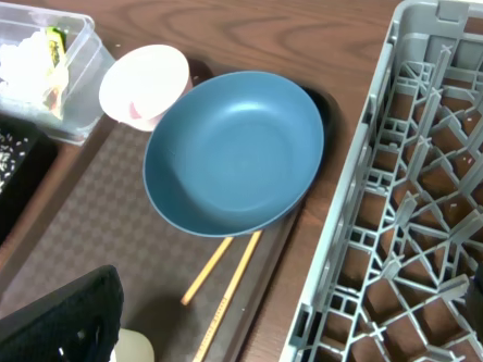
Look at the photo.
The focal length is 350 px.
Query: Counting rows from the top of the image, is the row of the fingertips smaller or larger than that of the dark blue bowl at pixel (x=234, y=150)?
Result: The row number is larger for the fingertips.
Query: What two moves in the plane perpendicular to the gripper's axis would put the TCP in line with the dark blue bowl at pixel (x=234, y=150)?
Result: Move the gripper 6.9 centimeters left and 9.0 centimeters down.
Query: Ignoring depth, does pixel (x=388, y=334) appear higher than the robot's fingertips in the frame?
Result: No.
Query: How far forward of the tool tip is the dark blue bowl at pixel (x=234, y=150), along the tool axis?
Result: The dark blue bowl is 32.6 centimeters ahead.
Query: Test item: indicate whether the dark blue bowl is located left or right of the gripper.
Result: From what I can see, left.
